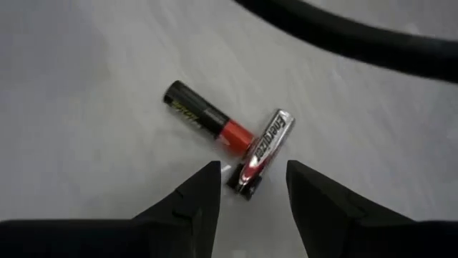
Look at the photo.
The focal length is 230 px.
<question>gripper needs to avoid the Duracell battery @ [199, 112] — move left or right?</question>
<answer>right</answer>
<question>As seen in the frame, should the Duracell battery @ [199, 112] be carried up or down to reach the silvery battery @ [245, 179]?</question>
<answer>down</answer>
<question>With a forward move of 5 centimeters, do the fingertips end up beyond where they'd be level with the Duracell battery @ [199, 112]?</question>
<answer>yes</answer>
